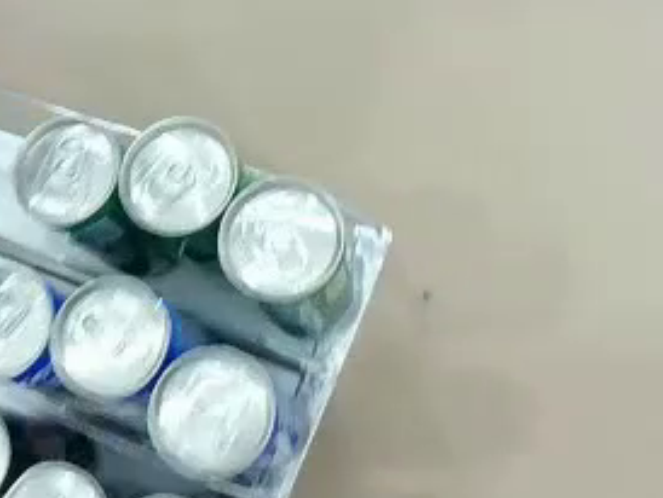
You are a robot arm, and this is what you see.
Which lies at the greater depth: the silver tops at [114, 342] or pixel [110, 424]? pixel [110, 424]
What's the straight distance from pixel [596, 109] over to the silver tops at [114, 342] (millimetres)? 323
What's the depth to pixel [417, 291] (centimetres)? 49.4
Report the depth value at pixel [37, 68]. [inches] 21.5
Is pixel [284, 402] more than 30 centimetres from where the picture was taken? yep
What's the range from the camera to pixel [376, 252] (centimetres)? 49.1
